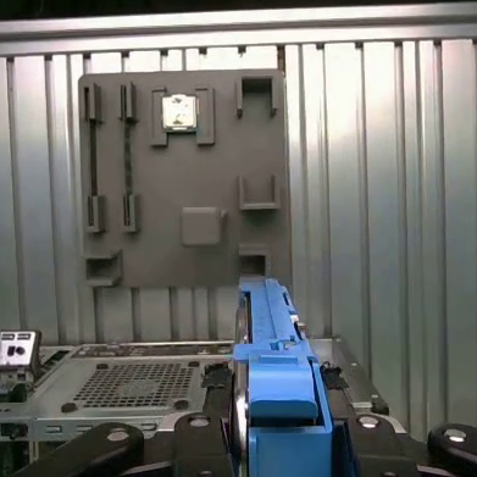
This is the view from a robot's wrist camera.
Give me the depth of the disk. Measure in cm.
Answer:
Approx. 19.4 centimeters
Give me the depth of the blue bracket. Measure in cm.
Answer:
Approx. 12.5 centimeters
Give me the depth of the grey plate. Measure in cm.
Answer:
Approx. 48.8 centimeters
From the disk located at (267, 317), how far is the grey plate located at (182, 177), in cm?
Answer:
Approx. 31.1 centimeters
